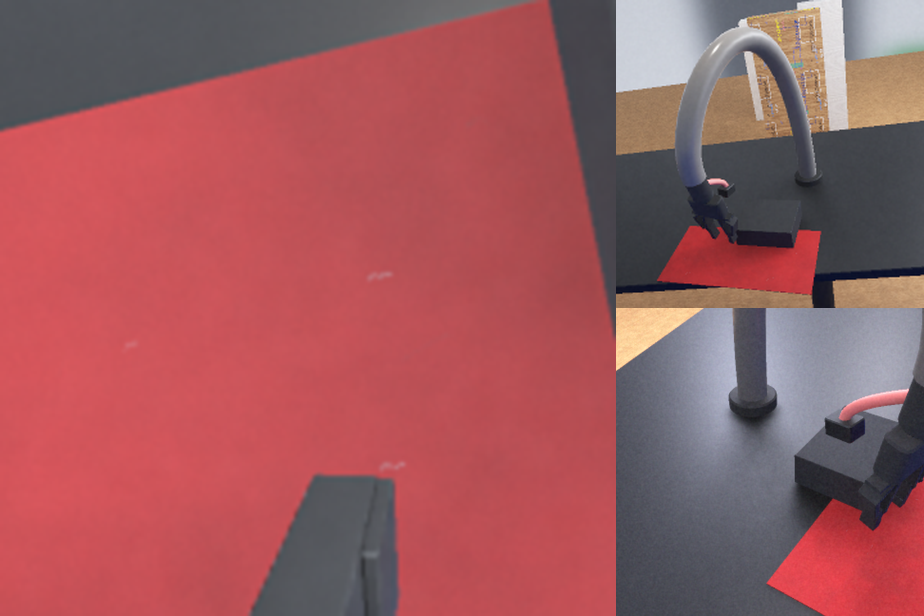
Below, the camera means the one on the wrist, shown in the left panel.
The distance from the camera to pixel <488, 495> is 14cm.
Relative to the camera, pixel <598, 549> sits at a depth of 14cm.
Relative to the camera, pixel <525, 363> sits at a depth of 13cm.
